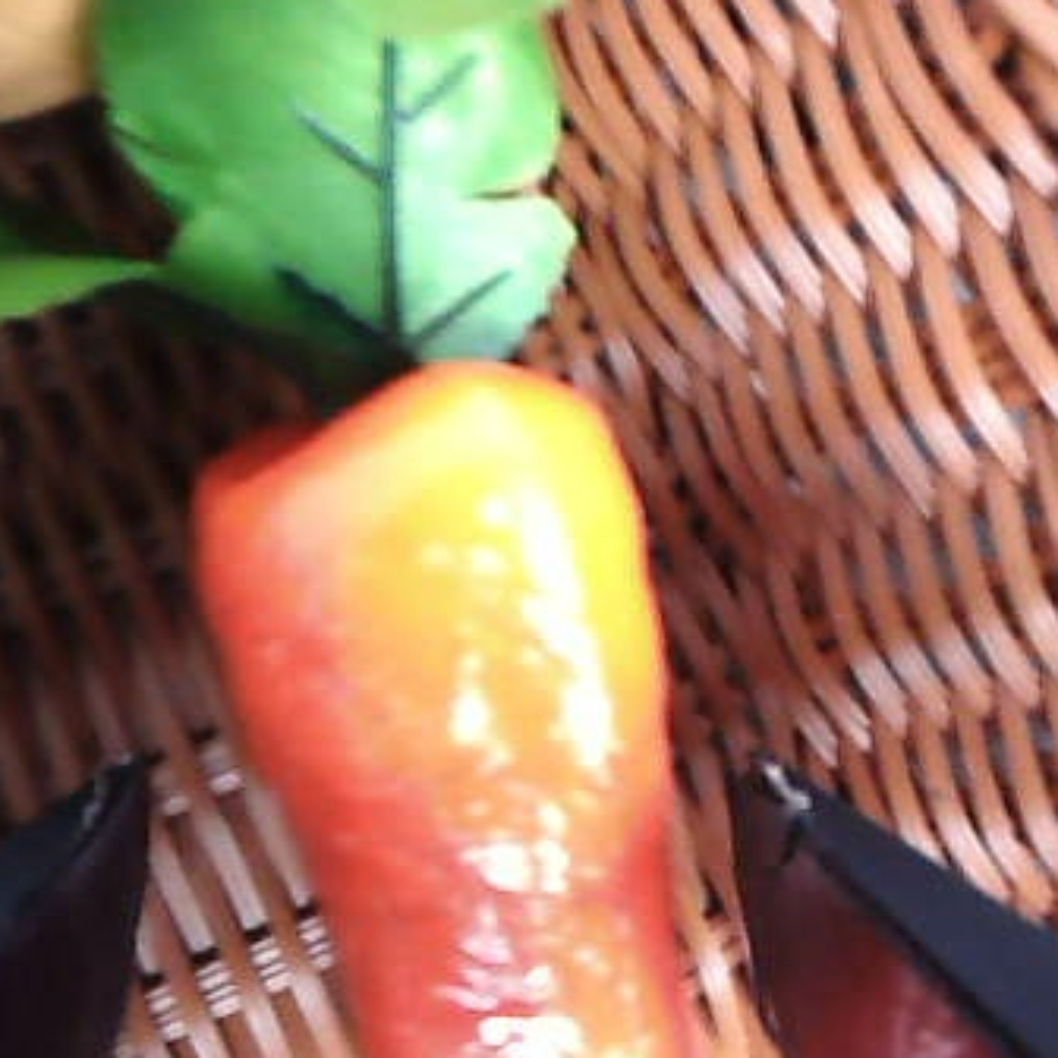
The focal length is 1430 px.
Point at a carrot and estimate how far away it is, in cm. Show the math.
Pixel: (426, 593)
Edge pixels: (308, 859), (672, 799)
Apparent size = sqrt((672 - 308)**2 + (859 - 799)**2) = 369 px
Physical size ~ 3.2 cm
Depth = focal length * physical size / apparent size = 1430 * 3.2 / 369 = 12.4 cm
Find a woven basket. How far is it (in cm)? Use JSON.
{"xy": [1040, 552], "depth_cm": 13.6}
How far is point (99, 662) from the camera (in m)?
0.153
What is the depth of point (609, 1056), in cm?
11.8
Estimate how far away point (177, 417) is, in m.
0.156
